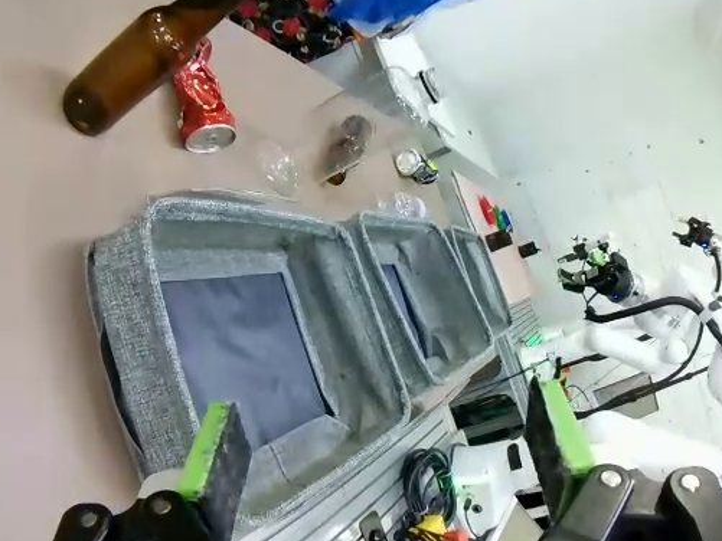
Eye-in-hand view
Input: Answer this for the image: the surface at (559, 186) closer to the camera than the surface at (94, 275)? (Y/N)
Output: N
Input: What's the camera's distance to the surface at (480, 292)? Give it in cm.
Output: about 114.0 cm
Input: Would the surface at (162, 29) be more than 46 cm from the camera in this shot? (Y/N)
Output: N
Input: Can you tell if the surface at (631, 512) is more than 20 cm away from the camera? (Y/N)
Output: N
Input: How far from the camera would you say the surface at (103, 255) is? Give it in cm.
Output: about 32.0 cm
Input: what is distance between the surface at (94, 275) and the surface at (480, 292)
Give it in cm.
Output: about 93.0 cm
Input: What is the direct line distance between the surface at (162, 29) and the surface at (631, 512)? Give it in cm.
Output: about 37.6 cm
